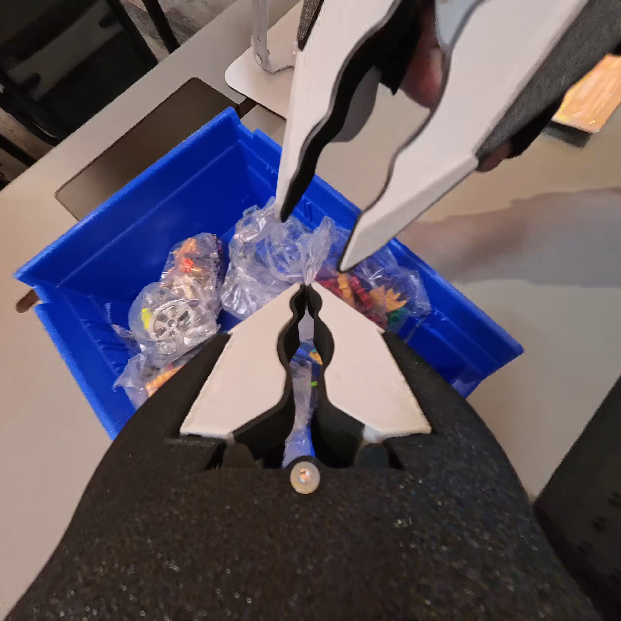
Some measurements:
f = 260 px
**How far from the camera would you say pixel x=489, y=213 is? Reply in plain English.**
Relative to the camera, pixel x=489, y=213 sits at a depth of 28.2 cm.

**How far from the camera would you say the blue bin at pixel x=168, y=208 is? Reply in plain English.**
Relative to the camera, the blue bin at pixel x=168, y=208 sits at a depth of 23.7 cm.

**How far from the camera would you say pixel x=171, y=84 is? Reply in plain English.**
Relative to the camera, pixel x=171, y=84 sits at a depth of 37.6 cm.

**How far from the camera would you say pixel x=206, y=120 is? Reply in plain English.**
Relative to the camera, pixel x=206, y=120 sits at a depth of 35.2 cm.

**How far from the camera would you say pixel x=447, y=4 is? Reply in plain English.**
Relative to the camera, pixel x=447, y=4 sits at a depth of 8.9 cm.

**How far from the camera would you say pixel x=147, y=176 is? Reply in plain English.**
Relative to the camera, pixel x=147, y=176 sits at a depth of 20.8 cm.

